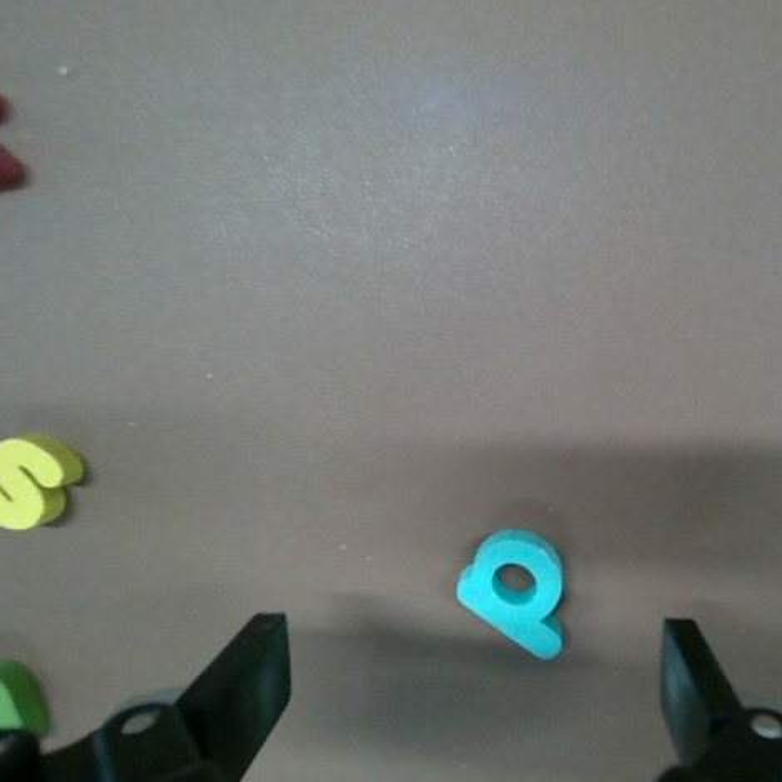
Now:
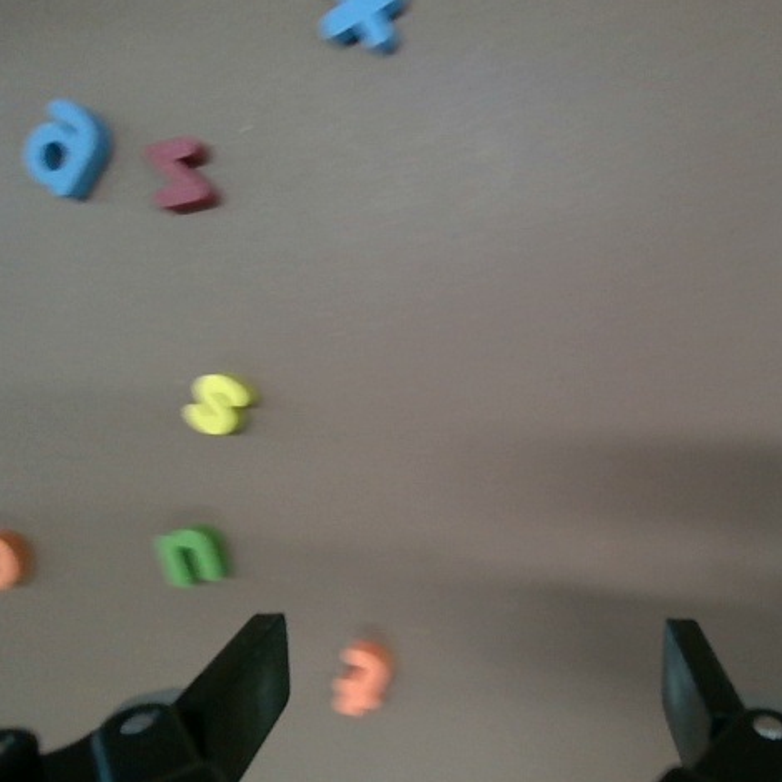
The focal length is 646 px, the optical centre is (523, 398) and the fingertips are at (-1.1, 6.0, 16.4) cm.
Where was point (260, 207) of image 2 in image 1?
[87, 189]
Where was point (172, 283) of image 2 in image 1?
out of view
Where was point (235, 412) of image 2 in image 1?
[51, 493]
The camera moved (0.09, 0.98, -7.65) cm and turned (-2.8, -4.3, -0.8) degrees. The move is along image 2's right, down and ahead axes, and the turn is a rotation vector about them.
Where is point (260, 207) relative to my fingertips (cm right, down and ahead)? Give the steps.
Match in image 1: (87, 189)
Lens distortion: small
With the camera's turn undone = (87, 189) rotated by (2.8, 4.3, 0.8) degrees = (151, 158)
Parallax in x = 151 − 260 = -109 px
Pixels from centre = 151 − 523 = -372 px
Depth = (focal length × move right − pixels from centre × move ahead) / parallax = (646 × 0.09 − (-372) × (-7.65)) / (-109) = (58.14 − 2845.8) / (-109) = -2787.66 / (-109) = 25.6 cm
Right of the camera ≈ -10.5 cm
Down from the camera ≈ -7.7 cm
Offset = (right, down, depth) − fingertips = (-10.5, -7.7, 25.6) − (-1.1, 6.0, 16.4) = (-9.4, -13.7, 9.2) cm
Would the fingertips close on that exact spot? no
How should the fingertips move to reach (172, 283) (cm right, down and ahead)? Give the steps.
Match in image 1: out of view, so can't triangulate
Depth by eye ≈ 26.0 cm
Right of the camera ≈ -14.3 cm
Down from the camera ≈ -4.7 cm
Offset = (right, down, depth) − fingertips = (-14.3, -4.7, 26.0) − (-1.1, 6.0, 16.4) = (-13.2, -10.7, 9.6) cm
Would the fingertips close on that exact spot? no
